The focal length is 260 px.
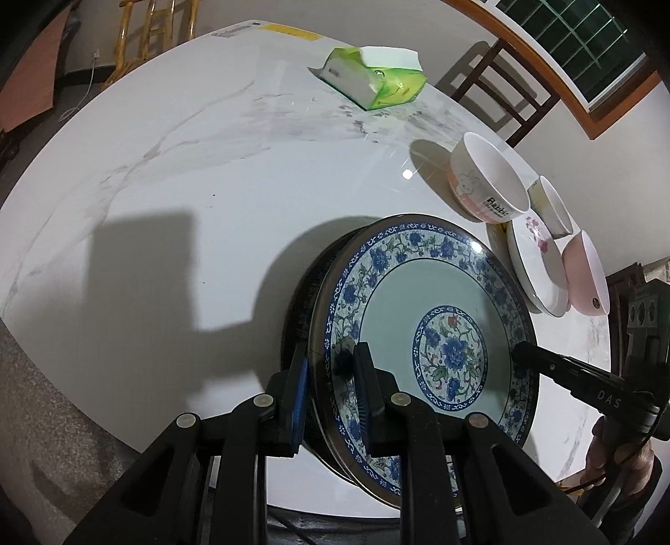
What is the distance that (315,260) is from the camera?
0.18m

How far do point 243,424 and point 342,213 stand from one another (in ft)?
0.57

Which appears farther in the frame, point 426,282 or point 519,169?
point 519,169

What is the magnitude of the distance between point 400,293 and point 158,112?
296 mm

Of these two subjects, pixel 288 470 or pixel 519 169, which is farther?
pixel 519 169

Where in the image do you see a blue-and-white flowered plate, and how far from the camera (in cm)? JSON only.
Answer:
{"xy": [427, 335], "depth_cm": 15.5}

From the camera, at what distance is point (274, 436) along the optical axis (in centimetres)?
6.6

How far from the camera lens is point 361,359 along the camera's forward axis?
4.06 inches

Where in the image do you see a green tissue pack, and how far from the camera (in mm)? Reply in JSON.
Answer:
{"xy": [372, 79], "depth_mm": 236}

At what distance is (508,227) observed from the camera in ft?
0.84

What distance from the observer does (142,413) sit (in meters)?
0.11

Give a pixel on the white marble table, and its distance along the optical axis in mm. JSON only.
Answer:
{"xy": [187, 167], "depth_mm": 172}

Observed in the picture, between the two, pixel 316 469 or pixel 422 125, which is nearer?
pixel 316 469

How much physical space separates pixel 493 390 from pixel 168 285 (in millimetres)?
245

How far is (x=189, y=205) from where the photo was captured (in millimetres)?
164

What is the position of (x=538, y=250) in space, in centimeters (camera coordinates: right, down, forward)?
(32.2, -5.4, 30.8)

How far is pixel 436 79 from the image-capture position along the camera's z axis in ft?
2.46

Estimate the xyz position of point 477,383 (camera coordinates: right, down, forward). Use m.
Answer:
(0.106, 0.073, 0.160)

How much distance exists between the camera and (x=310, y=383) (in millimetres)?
104

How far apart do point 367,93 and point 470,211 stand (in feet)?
0.62
